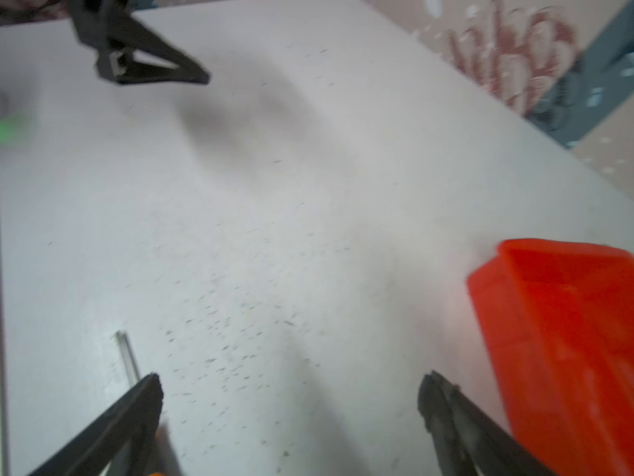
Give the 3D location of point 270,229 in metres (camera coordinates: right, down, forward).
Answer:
(-0.050, -0.009, 0.281)

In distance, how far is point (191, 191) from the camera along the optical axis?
28.6 cm

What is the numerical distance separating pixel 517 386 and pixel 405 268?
120mm

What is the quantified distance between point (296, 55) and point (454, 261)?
1.331ft

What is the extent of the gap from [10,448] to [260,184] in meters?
0.278

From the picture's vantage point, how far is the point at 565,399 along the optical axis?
0.189m

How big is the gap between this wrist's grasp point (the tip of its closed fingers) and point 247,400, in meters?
0.136

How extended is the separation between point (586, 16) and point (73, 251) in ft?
2.327

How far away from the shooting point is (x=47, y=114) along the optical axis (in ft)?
1.005

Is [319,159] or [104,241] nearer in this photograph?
[104,241]

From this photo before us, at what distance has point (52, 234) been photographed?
9.26 inches

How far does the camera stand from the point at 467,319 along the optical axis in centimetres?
27.1

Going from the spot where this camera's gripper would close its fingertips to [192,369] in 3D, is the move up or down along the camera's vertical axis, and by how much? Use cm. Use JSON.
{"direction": "down", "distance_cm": 4.9}

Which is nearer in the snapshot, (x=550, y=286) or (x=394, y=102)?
(x=550, y=286)

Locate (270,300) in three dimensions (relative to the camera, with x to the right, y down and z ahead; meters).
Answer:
(-0.044, 0.054, 0.244)

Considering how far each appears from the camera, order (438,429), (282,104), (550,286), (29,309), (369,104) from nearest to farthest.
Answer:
(438,429), (29,309), (550,286), (282,104), (369,104)

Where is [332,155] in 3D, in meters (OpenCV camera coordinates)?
(0.019, -0.102, 0.353)

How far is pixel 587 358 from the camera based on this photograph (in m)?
0.269

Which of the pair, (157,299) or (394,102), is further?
(394,102)

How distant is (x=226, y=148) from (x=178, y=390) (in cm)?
25.3

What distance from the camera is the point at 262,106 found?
379 mm

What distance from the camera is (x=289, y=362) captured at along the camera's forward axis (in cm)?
22.2

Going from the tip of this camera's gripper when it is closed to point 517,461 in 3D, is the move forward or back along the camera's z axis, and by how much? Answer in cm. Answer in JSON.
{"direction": "back", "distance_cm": 3.1}

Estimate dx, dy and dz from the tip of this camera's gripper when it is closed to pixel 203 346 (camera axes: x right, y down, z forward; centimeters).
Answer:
(-8.5, 3.5, 12.0)

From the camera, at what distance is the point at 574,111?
0.457m

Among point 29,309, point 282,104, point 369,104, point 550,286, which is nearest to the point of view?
point 29,309

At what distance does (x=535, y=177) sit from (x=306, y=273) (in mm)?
359
